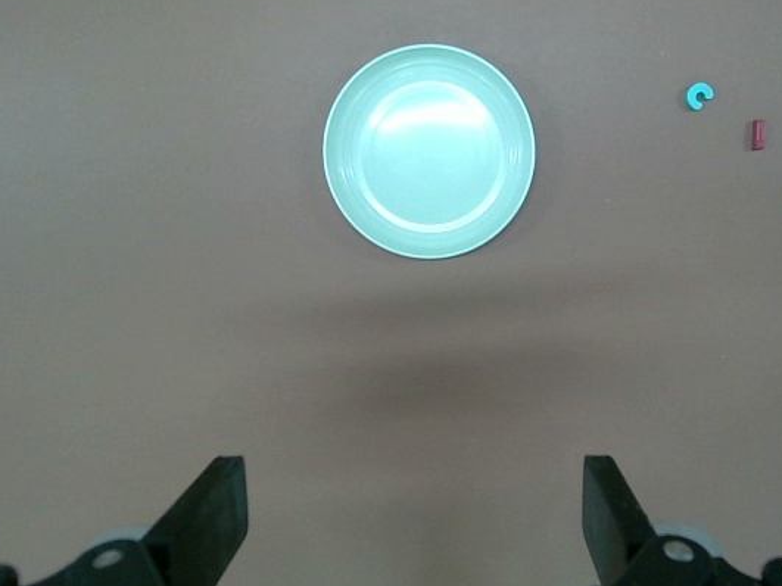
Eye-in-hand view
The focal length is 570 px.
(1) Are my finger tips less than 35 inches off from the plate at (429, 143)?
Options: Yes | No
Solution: Yes
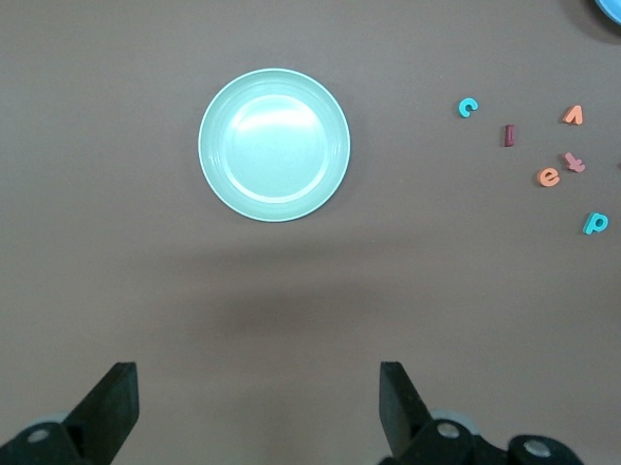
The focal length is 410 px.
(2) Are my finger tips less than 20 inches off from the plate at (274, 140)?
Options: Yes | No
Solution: Yes
